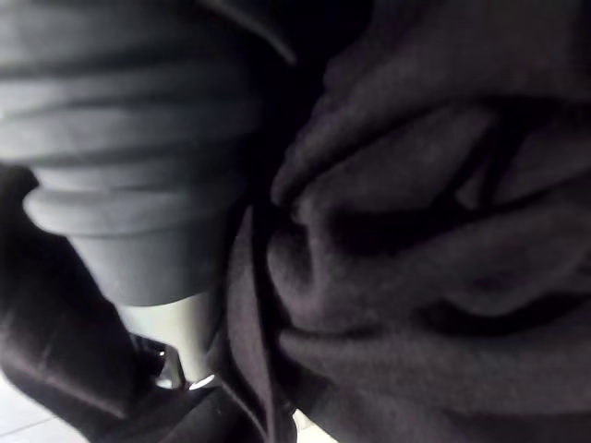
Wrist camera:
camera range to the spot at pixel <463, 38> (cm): 8.8
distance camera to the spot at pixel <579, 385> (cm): 9.3
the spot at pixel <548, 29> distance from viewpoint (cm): 8.4
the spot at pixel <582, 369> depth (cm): 9.2
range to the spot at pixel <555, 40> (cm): 8.5
